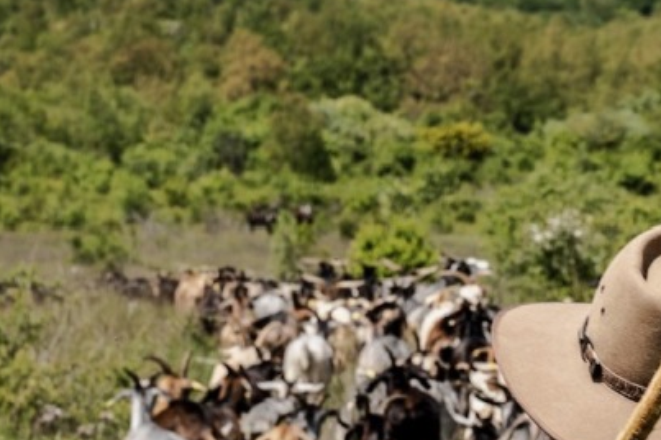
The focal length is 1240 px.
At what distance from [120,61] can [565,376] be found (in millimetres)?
64220

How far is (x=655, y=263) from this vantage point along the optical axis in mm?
1841

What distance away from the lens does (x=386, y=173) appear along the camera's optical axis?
157 ft

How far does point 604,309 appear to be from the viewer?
1807 millimetres

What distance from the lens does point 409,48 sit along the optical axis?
6696cm

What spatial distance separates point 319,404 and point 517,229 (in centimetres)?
1003

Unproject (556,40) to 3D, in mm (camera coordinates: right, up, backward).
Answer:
(13053, 10299, -71854)

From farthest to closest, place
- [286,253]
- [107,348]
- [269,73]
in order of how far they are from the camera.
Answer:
[269,73] > [286,253] > [107,348]

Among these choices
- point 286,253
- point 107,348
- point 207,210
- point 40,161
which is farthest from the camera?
point 40,161

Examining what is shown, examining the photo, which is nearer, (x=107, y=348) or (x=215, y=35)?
(x=107, y=348)

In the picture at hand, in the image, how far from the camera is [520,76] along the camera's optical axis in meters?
63.8

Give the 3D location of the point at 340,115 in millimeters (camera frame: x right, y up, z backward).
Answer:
(447, 4544, -54888)

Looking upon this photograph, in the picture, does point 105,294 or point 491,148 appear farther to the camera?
point 491,148

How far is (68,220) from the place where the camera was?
33020mm

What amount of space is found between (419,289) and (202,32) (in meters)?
55.4

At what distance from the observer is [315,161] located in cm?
4604

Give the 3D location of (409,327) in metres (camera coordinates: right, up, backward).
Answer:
(0.88, -1.20, -13.76)

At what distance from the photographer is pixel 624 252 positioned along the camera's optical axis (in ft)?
6.04

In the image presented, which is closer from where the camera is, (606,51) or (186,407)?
(186,407)

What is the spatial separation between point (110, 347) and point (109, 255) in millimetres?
10545

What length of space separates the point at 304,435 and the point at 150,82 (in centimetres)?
5622

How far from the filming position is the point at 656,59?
68.8 metres

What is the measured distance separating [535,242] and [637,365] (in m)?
14.9
